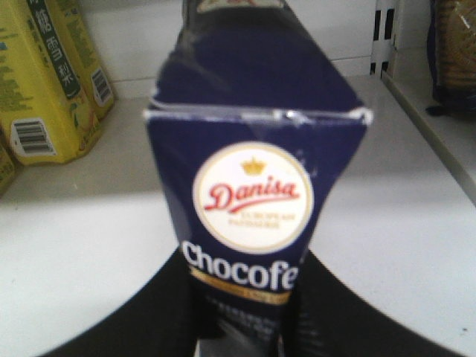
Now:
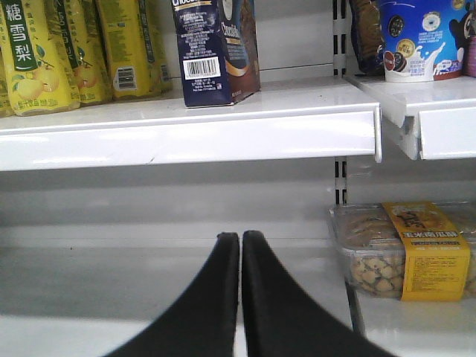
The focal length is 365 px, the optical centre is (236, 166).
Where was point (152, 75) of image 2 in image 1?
[80, 119]
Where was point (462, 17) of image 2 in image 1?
out of view
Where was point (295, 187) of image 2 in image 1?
hidden
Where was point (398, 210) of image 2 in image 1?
hidden
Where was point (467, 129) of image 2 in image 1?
out of view
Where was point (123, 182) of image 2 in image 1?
hidden
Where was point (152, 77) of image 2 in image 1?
[79, 124]
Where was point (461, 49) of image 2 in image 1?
out of view
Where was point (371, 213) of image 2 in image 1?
hidden
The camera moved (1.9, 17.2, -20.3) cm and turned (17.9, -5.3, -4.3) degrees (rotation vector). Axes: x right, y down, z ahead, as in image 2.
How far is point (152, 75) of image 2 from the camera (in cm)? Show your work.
In image 1: (80, 119)
Lens distortion: small
With the camera's turn undone = (80, 119) rotated by (-17.9, 5.3, 4.3) degrees = (118, 224)
Disparity in y = 224 - 75 = 149 px
Pixels from centre = 224 - 166 = 58 px
Depth = (focal length * move down - pixels from centre * move ahead) / disparity = (365 * 17.2 - 58 * (-20.3)) / 149 = (6278 - (-1177.4)) / 149 = 7455.4 / 149 = 50.0 cm
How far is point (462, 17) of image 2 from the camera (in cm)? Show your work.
In image 1: out of view, so can't triangulate
Depth by eye ≈ 31.5 cm
